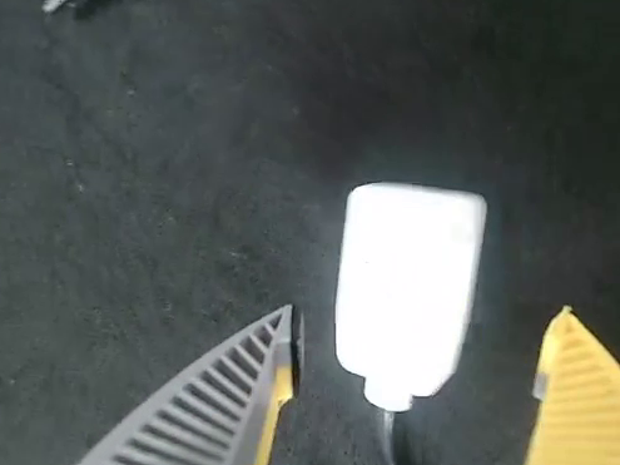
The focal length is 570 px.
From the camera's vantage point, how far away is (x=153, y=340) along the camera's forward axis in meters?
0.176

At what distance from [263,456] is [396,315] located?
1.70 inches

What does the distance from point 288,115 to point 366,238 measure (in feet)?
0.161

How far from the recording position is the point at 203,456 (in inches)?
3.39

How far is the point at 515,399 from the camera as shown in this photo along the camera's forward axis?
16.1cm

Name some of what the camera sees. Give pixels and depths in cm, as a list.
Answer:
- loose white plug (407,282): 12.3 cm

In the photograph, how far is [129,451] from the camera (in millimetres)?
86

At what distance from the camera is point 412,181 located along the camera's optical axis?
153mm

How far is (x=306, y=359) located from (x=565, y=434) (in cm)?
9.1

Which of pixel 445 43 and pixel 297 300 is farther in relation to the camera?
pixel 297 300

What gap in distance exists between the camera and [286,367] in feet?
0.372

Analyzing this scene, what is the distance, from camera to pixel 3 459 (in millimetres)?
195

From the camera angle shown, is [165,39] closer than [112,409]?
Yes

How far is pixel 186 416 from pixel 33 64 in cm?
11.9

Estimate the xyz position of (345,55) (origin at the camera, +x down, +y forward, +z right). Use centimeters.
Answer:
(-4.6, 14.9, 0.9)

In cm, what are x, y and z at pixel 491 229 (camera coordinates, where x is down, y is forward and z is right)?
(-0.1, 15.2, 4.9)

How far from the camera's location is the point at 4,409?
0.190m
